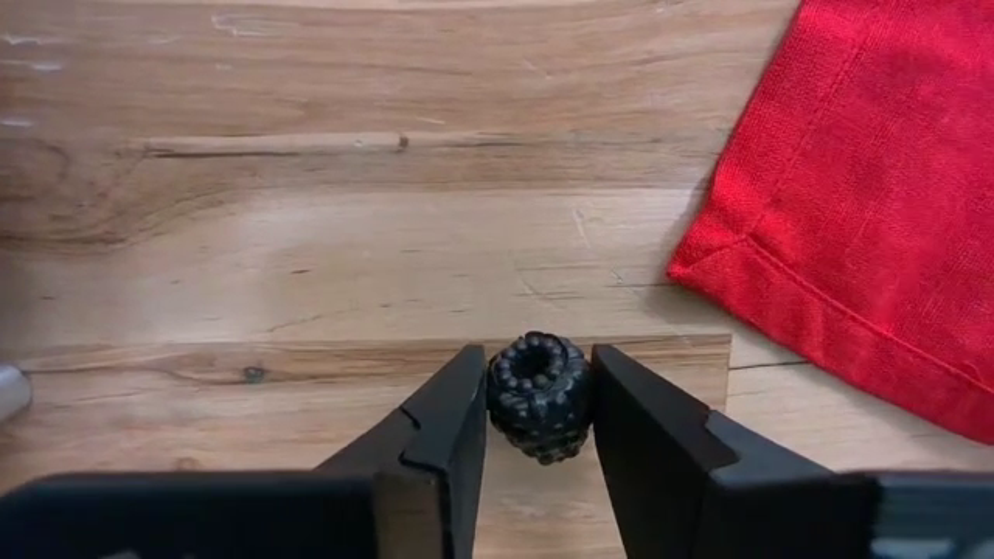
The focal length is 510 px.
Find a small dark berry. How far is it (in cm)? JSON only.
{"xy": [541, 396], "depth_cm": 9.7}
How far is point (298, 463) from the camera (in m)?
0.12
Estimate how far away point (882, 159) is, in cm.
10.2
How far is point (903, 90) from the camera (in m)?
0.10
